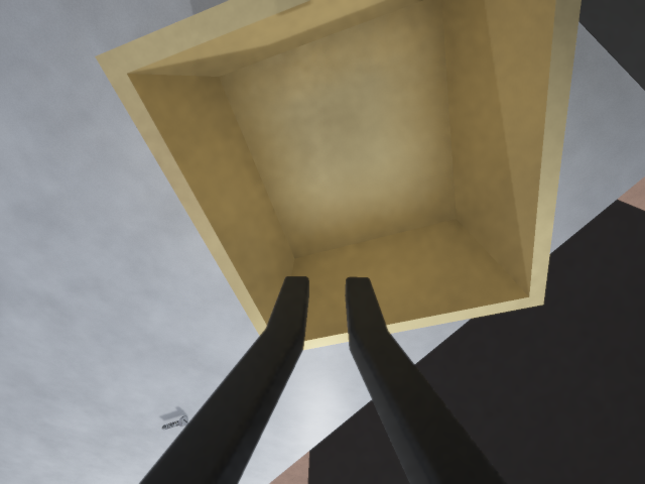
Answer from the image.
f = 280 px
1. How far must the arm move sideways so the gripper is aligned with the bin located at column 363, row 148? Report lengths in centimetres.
Probably 2.3 centimetres to the right.
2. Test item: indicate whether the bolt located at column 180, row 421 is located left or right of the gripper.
Looks like left.
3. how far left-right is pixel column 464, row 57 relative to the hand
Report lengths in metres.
I'd say 0.066 metres to the right.
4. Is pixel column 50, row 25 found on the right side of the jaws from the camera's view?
nope
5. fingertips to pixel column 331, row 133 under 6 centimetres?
nope
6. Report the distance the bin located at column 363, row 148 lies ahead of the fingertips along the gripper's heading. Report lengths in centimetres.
Approximately 10.6 centimetres.
